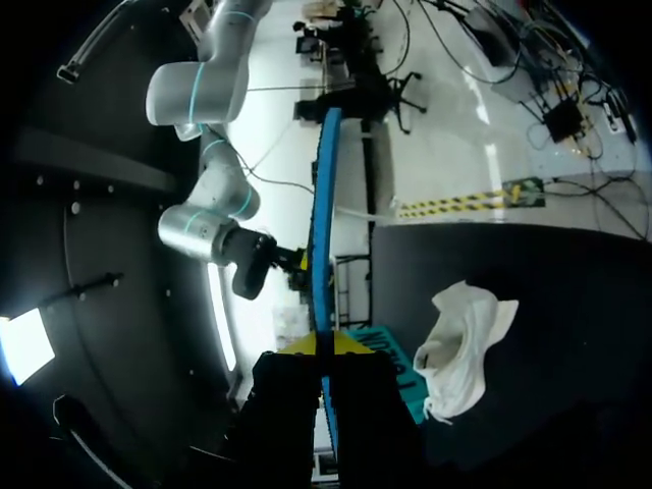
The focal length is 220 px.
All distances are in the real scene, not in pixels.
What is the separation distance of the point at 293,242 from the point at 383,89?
2371mm

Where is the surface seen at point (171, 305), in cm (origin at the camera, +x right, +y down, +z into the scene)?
(-244.3, 86.7, 267.2)

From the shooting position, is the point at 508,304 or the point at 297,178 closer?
the point at 508,304

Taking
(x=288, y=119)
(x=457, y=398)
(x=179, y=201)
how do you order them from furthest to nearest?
(x=288, y=119), (x=179, y=201), (x=457, y=398)

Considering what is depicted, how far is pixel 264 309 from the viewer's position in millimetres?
3280

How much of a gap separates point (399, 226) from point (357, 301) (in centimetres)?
290.0

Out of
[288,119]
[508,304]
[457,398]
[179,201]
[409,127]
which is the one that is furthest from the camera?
[288,119]

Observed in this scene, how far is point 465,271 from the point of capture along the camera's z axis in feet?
1.090

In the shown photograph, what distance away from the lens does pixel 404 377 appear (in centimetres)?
47.8

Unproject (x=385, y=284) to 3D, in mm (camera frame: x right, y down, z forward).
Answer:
(222, 131, 786)

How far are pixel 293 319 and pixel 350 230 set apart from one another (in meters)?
1.578

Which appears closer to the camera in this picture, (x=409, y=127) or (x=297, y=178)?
(x=409, y=127)

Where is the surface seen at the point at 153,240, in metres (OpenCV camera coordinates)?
(-2.481, -0.131, 2.346)

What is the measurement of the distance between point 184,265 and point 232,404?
2531 mm

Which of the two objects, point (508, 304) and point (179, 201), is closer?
point (508, 304)

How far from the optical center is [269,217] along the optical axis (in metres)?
3.119

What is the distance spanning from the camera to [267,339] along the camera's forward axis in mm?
3351

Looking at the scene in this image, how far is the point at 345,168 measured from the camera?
3168 millimetres

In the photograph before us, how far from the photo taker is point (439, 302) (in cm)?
24.2

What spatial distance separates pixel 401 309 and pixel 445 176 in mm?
1277

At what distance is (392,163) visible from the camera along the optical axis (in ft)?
7.873

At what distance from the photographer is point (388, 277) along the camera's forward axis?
2.480 ft

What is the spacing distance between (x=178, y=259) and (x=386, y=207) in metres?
3.167
